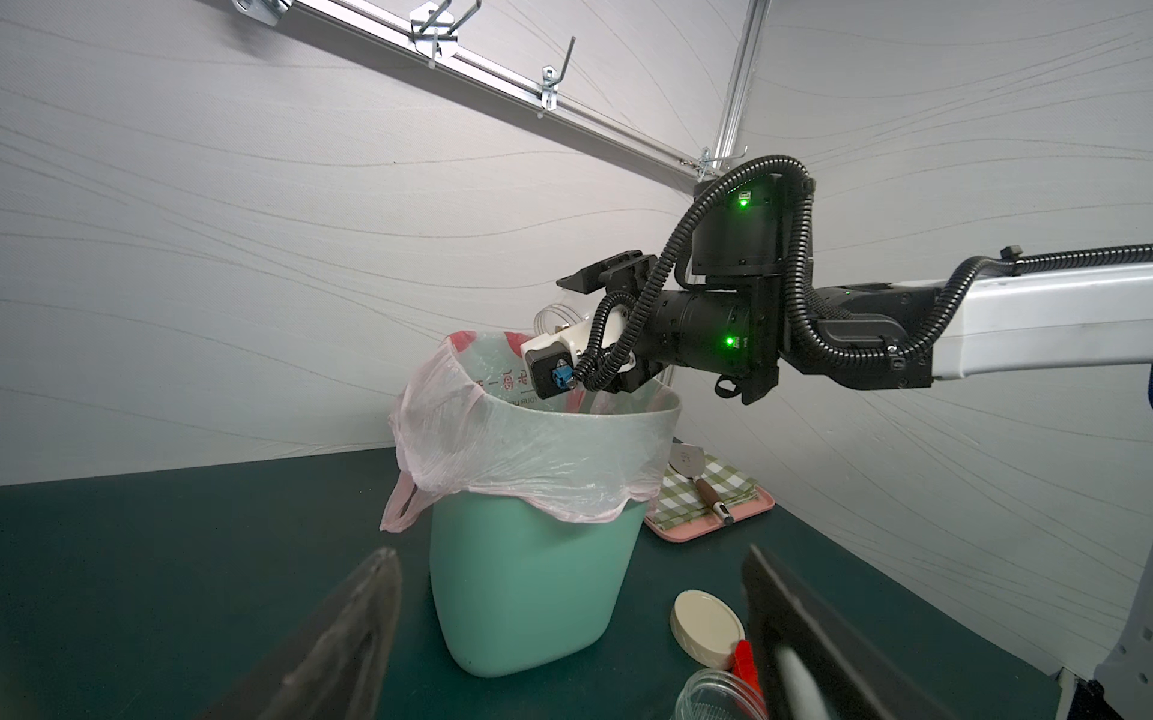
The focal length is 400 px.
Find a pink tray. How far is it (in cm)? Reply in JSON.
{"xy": [702, 526], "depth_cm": 63.9}
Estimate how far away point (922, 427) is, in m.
0.651
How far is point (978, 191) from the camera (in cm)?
60.5
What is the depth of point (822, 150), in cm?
78.2
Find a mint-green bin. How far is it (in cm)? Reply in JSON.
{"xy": [526, 573], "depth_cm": 33.2}
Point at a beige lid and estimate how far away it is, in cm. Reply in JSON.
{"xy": [706, 623], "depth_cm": 45.5}
